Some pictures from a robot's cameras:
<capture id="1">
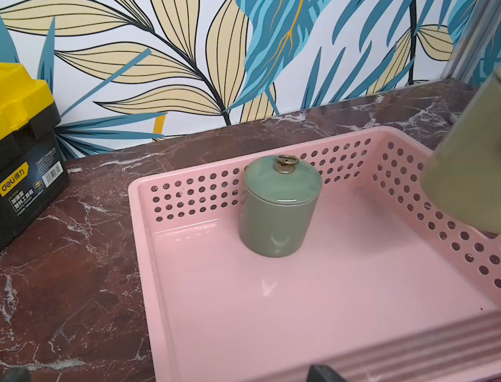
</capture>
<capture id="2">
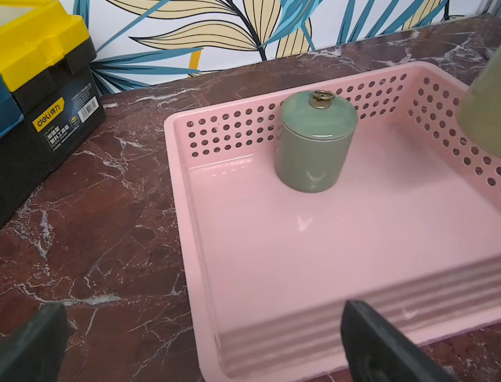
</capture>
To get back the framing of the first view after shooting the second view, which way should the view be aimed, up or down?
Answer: Up
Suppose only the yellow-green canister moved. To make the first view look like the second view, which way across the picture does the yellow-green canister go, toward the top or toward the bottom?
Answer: Toward the top
